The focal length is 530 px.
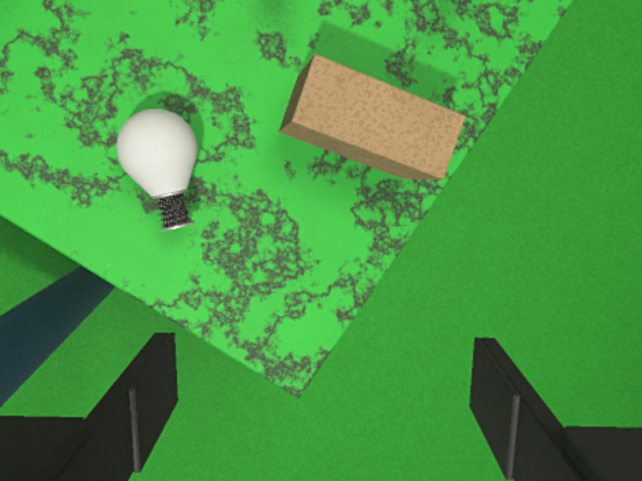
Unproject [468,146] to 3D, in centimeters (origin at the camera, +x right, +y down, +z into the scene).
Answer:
(12.7, -8.1, 45.7)

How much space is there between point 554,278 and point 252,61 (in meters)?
1.256

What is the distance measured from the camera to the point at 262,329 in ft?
1.446

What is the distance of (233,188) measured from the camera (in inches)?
16.66

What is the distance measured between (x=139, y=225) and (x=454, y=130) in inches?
9.77

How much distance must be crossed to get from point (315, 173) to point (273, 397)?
1.005 m

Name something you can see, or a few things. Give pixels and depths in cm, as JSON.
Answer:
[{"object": "box", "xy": [371, 121], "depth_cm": 35.5}, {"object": "bulb", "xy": [160, 161], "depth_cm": 35.9}]

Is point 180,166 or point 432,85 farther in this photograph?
point 432,85

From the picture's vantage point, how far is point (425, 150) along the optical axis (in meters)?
0.364

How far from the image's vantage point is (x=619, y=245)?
1.464 meters

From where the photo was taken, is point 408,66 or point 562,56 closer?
point 408,66

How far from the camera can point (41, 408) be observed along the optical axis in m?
1.225

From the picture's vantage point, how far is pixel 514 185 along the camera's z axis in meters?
1.385

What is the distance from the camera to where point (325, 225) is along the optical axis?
441 mm

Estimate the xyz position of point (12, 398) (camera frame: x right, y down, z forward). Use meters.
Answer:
(-0.705, 0.362, 1.210)

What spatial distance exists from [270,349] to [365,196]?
151 mm

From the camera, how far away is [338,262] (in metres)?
0.447
